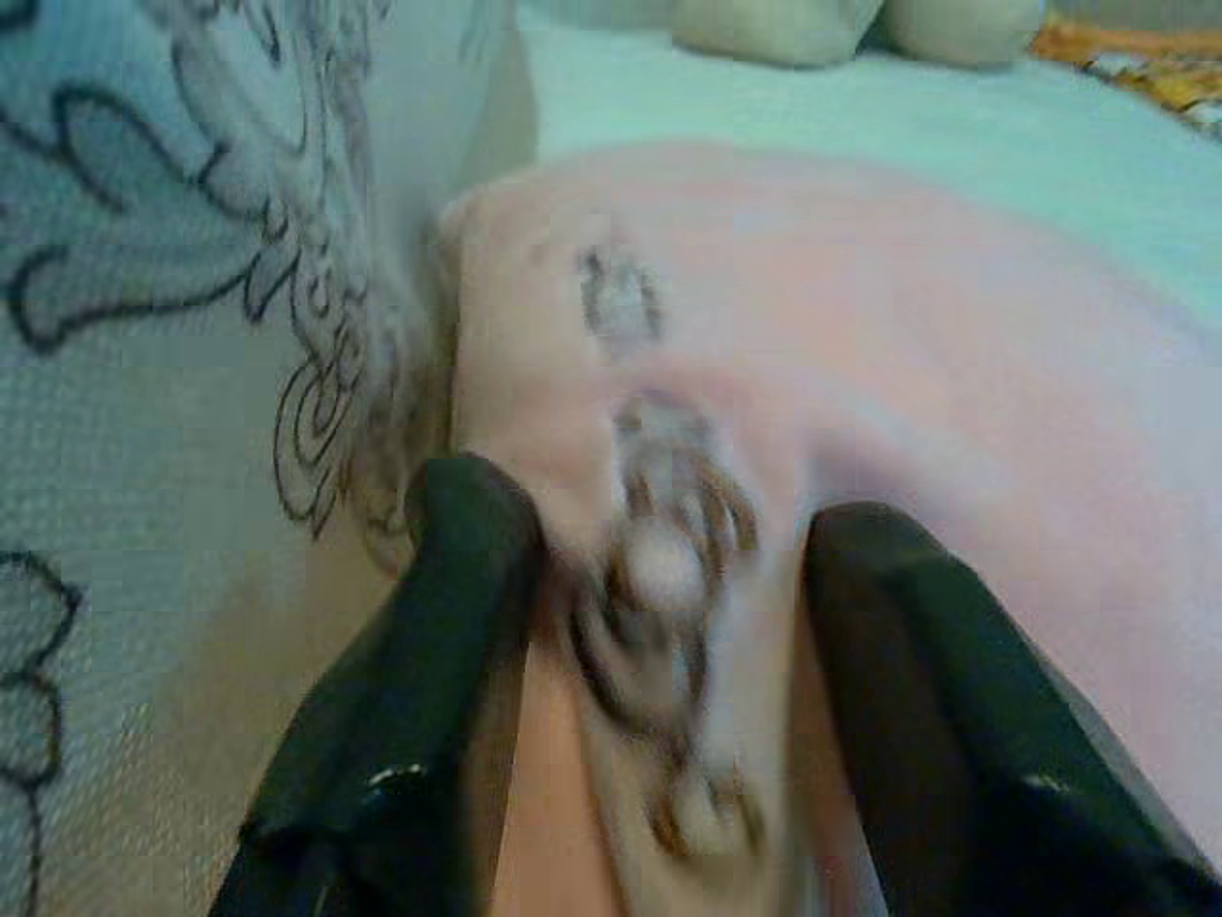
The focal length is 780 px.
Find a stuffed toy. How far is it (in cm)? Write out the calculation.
Pixel: (799, 33)
Endpoints: (674, 33), (1035, 33)
Apparent size = 1035 - 674 = 361 px
Real size ≈ 42.5 cm
Distance from the camera = focal length × real size / apparent size = 780 × 42.5 / 361 = 91.8 cm
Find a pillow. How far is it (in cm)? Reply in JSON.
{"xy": [718, 342], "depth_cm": 12.1}
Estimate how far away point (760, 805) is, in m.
0.080
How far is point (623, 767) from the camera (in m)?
0.081
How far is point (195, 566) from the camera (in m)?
0.093
